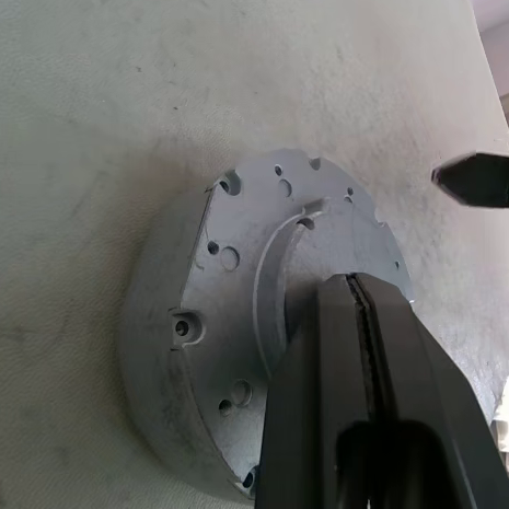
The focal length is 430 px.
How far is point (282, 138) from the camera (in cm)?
18.8
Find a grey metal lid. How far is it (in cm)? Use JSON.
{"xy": [279, 219], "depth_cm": 11.4}
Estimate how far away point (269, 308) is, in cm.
10.0
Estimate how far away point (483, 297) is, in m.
0.35
